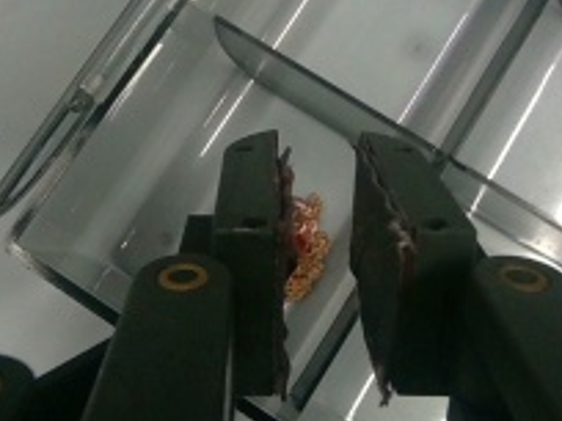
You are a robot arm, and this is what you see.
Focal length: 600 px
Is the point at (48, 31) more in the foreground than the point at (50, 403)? No.
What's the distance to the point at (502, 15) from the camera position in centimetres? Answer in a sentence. The point at (502, 15) sits 15.5 centimetres from the camera.
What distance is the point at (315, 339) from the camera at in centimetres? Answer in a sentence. The range from the camera to the point at (315, 339) is 14.5 centimetres.
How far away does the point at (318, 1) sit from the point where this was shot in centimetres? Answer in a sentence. The distance between the lens and the point at (318, 1) is 15.5 centimetres.
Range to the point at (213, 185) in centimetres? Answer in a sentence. Looking through the camera, the point at (213, 185) is about 14.9 centimetres away.
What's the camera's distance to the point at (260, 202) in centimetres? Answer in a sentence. Seen from the camera, the point at (260, 202) lies at a depth of 8.5 centimetres.
